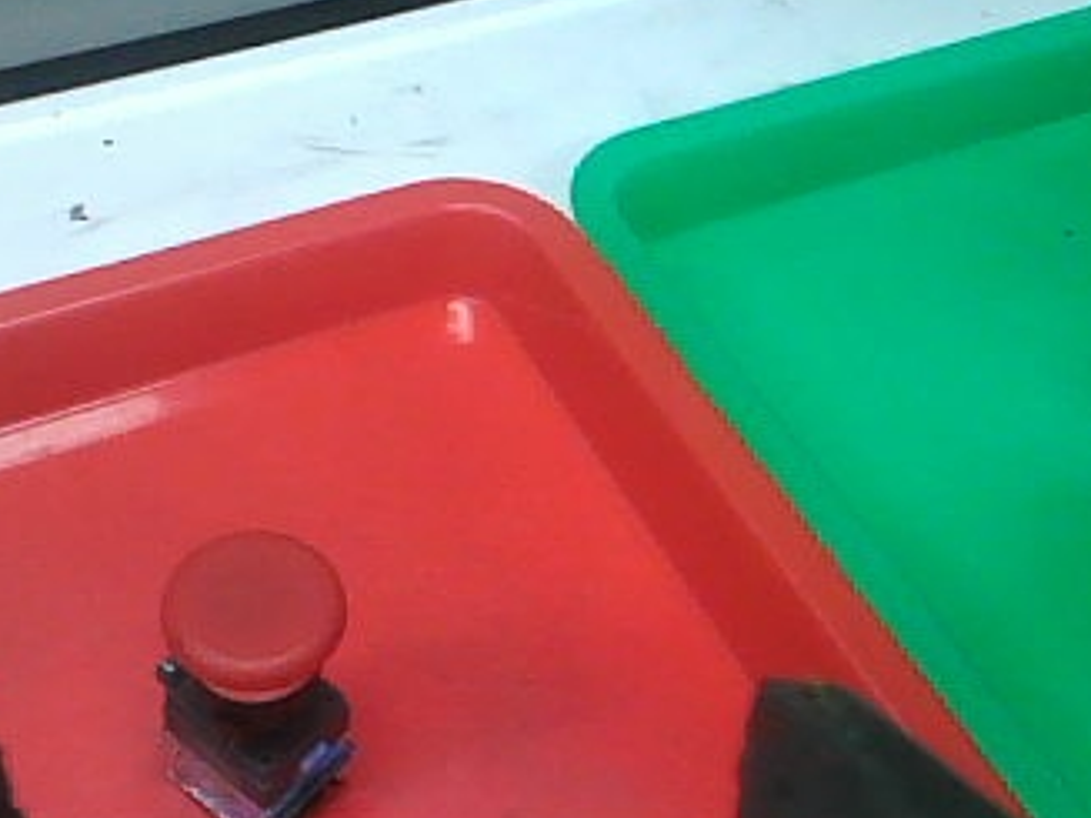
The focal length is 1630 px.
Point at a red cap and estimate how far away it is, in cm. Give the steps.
Pixel: (255, 612)
Endpoints: (161, 616), (345, 616)
Size in pixels = 345 - 161 = 184 px
True size ≈ 3.7 cm
Depth = focal length · true size / size in pixels = 1630 · 3.7 / 184 = 32.8 cm
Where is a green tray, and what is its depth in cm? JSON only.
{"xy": [909, 262], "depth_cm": 52.7}
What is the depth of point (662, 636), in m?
0.42
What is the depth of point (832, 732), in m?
0.10
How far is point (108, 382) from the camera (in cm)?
46.4
